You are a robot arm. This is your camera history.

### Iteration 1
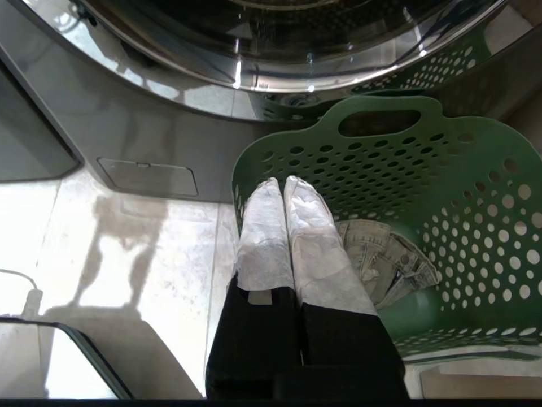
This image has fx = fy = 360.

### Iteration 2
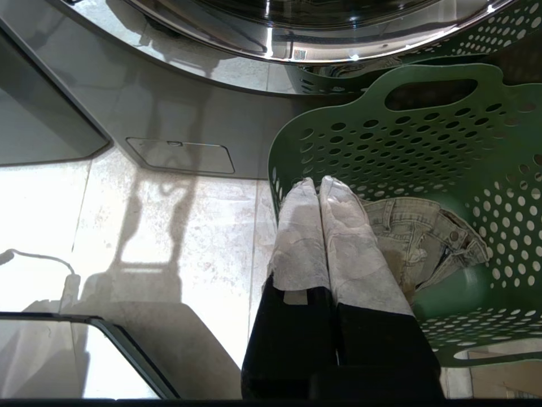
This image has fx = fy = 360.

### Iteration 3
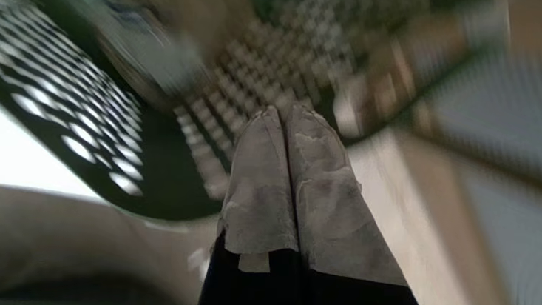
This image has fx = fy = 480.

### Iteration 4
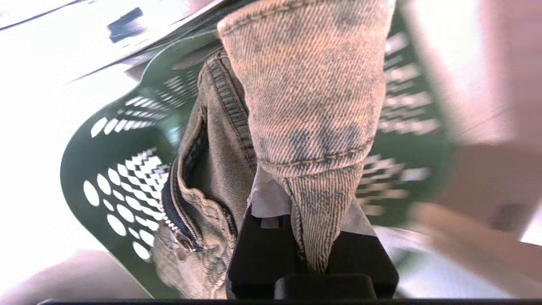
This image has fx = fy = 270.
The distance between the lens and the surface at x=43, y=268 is 51 centimeters.
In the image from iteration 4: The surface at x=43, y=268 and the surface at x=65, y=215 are 11 centimeters apart.
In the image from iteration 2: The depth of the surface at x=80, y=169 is 73 centimeters.
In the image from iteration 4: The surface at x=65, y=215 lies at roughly 51 centimeters from the camera.
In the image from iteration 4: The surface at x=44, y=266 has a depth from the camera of 51 centimeters.
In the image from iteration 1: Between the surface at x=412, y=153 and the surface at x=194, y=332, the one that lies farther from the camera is the surface at x=194, y=332.
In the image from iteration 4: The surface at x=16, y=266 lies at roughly 50 centimeters from the camera.
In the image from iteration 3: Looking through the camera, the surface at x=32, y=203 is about 57 centimeters away.
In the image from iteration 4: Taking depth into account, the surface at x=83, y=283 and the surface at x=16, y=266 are 11 centimeters apart.
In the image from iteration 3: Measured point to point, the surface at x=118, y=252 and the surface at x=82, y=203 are 8 centimeters apart.
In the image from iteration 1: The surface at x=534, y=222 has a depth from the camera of 48 centimeters.
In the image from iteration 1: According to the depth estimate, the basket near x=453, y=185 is 59 centimeters from the camera.
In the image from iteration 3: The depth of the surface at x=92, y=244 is 61 centimeters.
